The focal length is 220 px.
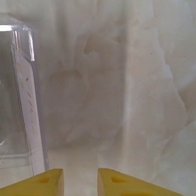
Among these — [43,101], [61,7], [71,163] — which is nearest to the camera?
[61,7]

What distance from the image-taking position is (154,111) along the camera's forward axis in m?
0.169

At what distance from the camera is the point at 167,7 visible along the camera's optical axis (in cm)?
13.9

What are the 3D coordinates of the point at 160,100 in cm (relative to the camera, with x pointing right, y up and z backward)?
(4.5, -0.2, -16.5)

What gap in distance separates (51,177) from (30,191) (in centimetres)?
1.1

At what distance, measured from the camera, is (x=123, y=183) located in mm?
77

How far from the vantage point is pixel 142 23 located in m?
0.141

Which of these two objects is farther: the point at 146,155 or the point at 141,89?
the point at 146,155

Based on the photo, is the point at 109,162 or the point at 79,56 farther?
the point at 109,162

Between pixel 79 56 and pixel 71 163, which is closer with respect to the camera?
pixel 79 56

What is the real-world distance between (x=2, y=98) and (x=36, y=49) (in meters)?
0.043

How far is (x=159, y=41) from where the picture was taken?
147 mm

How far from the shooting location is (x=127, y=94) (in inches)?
6.30

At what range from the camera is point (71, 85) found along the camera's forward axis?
0.152 meters

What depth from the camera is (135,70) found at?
0.504ft

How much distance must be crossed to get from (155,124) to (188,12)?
0.082 metres

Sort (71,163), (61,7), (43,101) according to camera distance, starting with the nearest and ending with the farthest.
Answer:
(61,7), (43,101), (71,163)

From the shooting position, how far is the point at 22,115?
0.156 meters

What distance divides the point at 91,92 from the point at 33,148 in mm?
65

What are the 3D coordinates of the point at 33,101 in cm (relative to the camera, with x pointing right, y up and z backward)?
(-4.6, -0.3, -15.3)

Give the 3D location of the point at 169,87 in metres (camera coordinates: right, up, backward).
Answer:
(0.051, 0.008, -0.162)

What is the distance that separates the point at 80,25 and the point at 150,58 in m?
0.052

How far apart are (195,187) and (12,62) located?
0.622 ft
